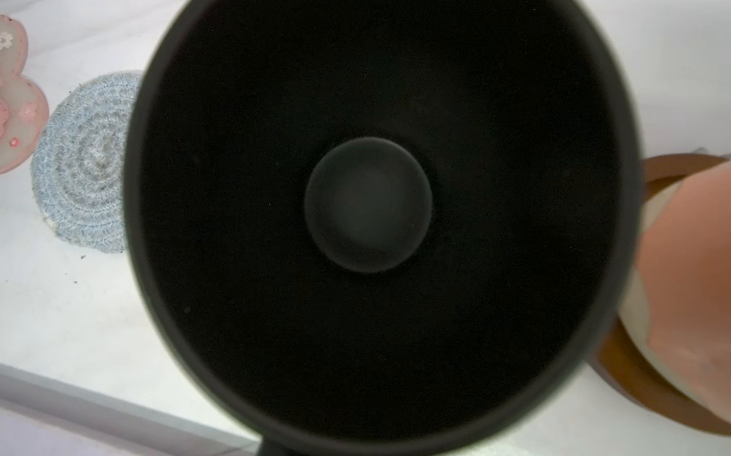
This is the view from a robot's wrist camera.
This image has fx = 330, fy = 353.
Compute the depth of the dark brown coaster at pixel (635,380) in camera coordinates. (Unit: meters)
0.154 meters.
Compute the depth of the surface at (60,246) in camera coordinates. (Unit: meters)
0.181 meters.
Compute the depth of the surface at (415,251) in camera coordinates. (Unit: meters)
0.141 meters.
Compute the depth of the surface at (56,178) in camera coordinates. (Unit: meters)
0.183 meters.
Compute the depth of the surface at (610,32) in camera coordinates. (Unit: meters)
0.186 meters.
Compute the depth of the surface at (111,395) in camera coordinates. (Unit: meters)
0.169 meters.
